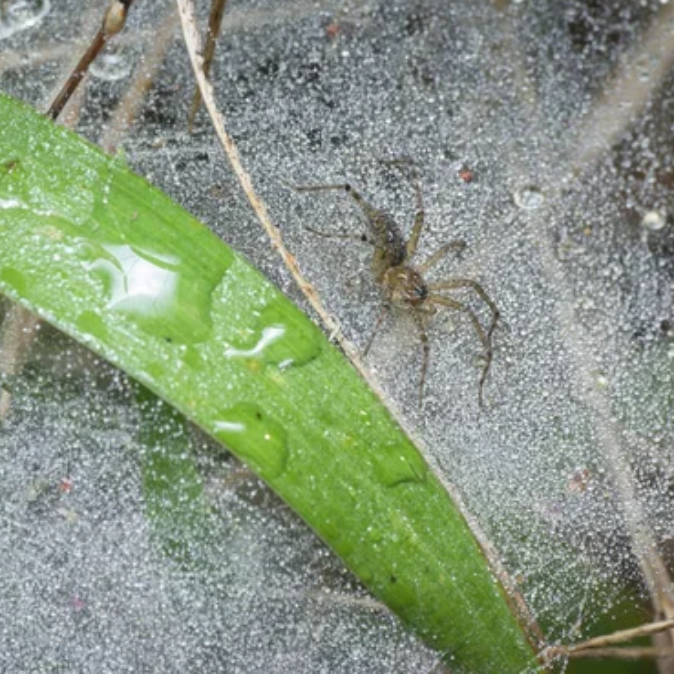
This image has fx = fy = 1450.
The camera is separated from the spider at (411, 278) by 0.13 m.
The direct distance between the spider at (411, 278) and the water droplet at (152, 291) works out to 0.03 m.
